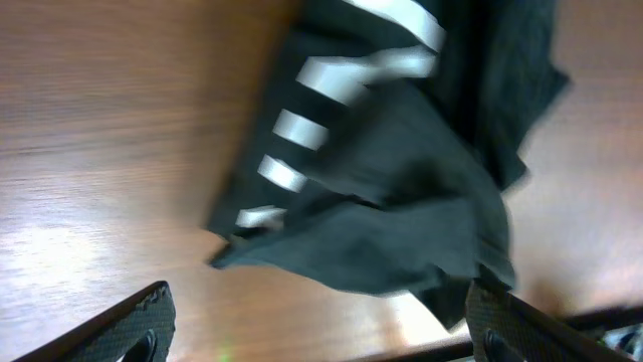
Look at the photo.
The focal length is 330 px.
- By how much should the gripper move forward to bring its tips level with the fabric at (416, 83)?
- The fabric at (416, 83): 6.4 inches.
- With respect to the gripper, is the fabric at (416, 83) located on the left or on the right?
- Right, no doubt.
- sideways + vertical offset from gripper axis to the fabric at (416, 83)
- You'd move 2.6 inches right and 1.3 inches up.
